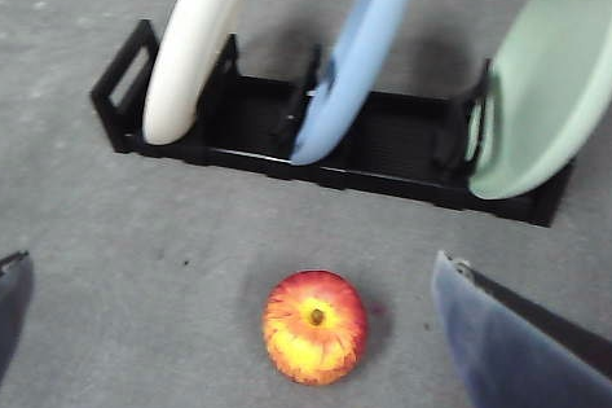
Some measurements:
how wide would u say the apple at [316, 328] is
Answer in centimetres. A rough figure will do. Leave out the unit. 7
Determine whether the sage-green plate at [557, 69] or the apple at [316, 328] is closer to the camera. apple
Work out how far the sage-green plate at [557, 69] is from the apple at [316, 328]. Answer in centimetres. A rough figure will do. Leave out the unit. 28
